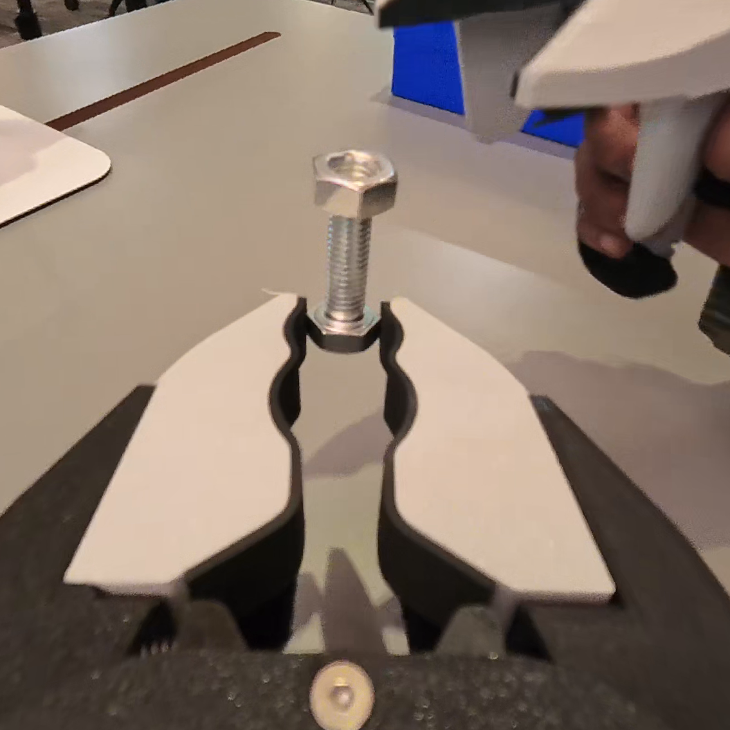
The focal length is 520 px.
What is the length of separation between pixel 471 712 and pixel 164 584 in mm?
37

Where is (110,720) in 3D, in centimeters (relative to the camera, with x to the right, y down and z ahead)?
(-2.4, 3.2, 4.8)

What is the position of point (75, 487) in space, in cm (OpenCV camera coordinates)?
(-4.2, 1.7, 7.3)

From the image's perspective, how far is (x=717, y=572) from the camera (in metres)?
0.213

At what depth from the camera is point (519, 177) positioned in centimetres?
41.5

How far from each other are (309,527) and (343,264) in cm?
12.4

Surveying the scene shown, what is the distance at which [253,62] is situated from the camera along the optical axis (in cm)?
52.3

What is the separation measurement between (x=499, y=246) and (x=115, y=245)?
24.4 centimetres

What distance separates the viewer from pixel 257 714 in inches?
1.94

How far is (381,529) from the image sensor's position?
80 millimetres

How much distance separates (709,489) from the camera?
238 millimetres

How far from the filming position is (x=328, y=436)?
0.232 metres

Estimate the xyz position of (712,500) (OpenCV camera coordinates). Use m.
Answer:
(0.150, 0.057, 0.235)

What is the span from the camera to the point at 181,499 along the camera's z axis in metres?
0.073

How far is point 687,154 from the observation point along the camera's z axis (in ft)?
0.408
